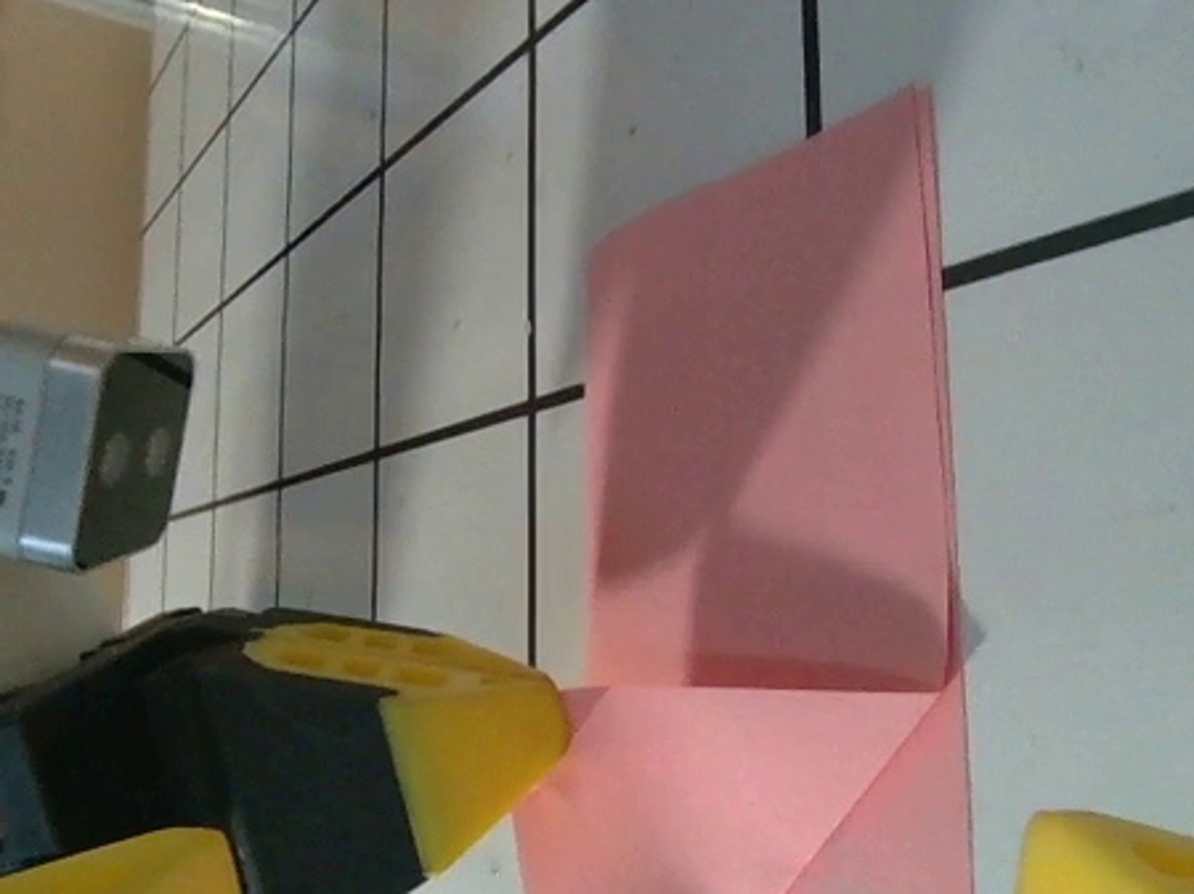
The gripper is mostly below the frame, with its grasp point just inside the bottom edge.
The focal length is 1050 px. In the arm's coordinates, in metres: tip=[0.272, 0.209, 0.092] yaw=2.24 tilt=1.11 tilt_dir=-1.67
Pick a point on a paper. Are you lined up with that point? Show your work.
Paper: at (770, 454)
Where the gripper would land if lowered vertically: (1126, 811)
Offset right in the image ≈ -0.060 m
Offset up in the image ≈ 0.061 m
Image right, in the arm's axes = (cos(yaw), sin(yaw)) = (cos(2.24), sin(2.24)) = (-0.620, 0.784)
Image up, in the arm's axes = (-sin(yaw), cos(yaw)) = (-0.784, -0.620)
Move = offset right × image right + offset up × image up = -0.060 × (-0.620, 0.784) + 0.061 × (-0.784, -0.620) = (-0.011, -0.085) m
Goal = tip + move = (0.272, 0.209) + (-0.011, -0.085) = (0.261, 0.124) m
Distance to move = √((-0.011)² + (-0.085)²) = 0.086 m
Lined up (within 0.02 m)? 0.086 ≥ 0.02, so no
